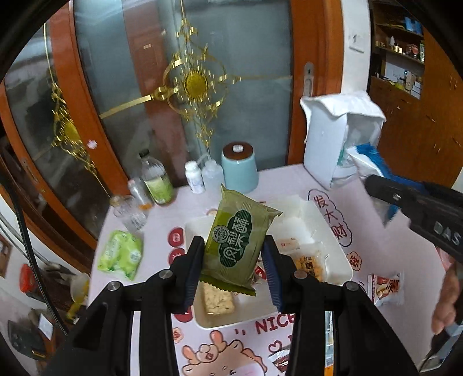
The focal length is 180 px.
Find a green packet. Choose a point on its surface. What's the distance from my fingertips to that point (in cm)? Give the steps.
Where the fingertips would meet: pixel (229, 242), depth ~ 13.1 cm
Green packet: pixel (242, 221), depth ~ 11.4 cm
Ahead = object depth - fingertip depth = 11.4 - 13.1 = -1.7 cm
Right of the fingertips ~ 0.8 cm
Down from the fingertips ~ -1.9 cm
Straight-line distance = sqrt(ahead**2 + right**2 + down**2) = sqrt((-1.7)**2 + 0.8**2 + (-1.9)**2) = 2.7 cm
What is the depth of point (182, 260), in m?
0.09
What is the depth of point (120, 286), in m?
0.06
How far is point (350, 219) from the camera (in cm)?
44.6
